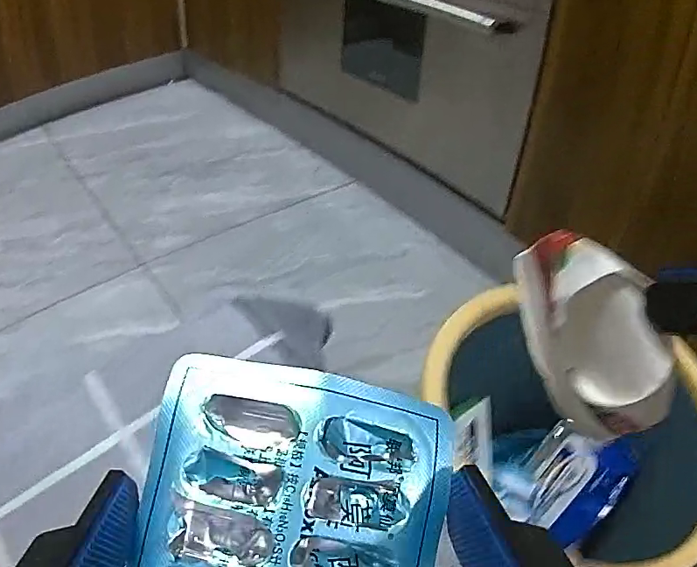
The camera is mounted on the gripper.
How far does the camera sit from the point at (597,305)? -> 17.9 centimetres
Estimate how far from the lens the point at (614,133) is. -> 58.0 centimetres
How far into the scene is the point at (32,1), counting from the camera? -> 102.0 centimetres
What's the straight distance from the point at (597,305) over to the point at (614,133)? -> 50.3 centimetres
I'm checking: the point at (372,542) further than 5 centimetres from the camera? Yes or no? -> yes
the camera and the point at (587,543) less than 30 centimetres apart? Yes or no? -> no
